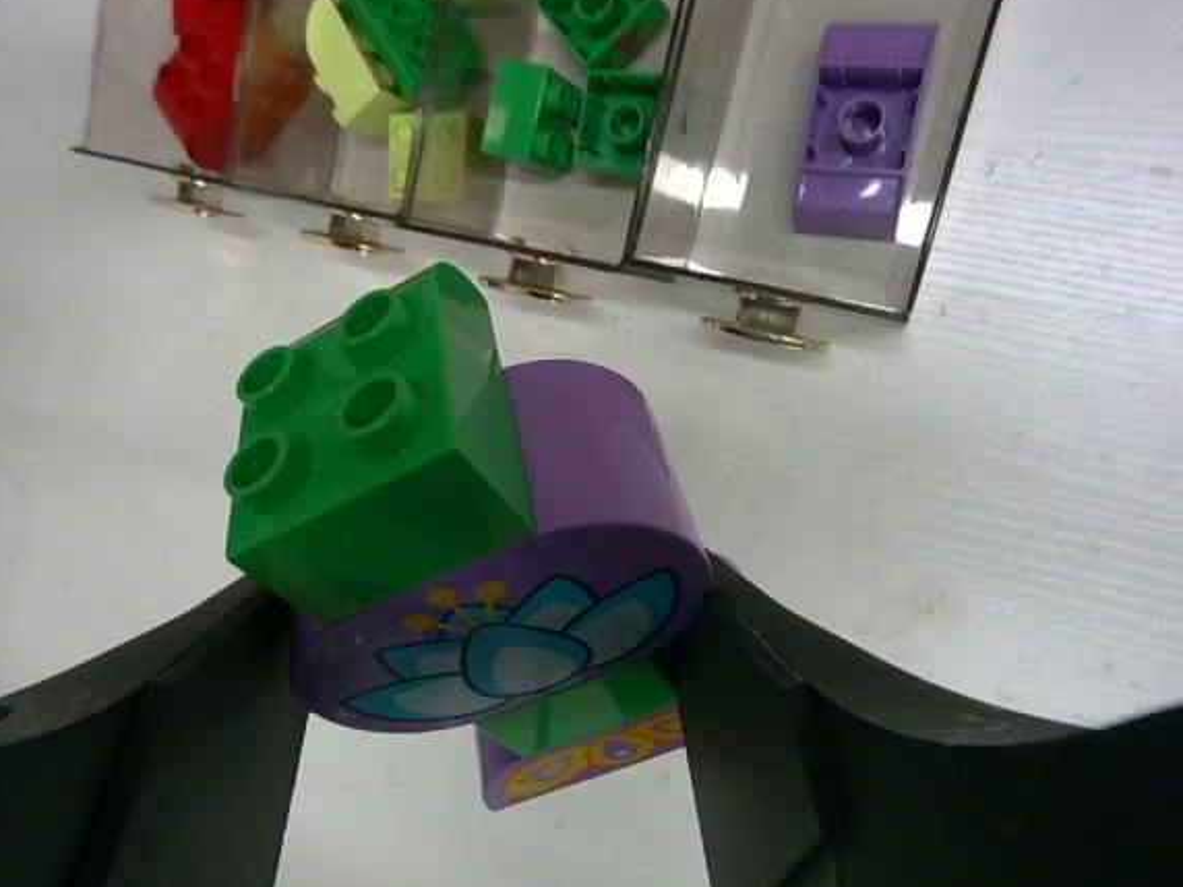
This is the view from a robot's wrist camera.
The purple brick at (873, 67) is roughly 3.1 centimeters across.
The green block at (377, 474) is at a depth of 9.1 centimeters.
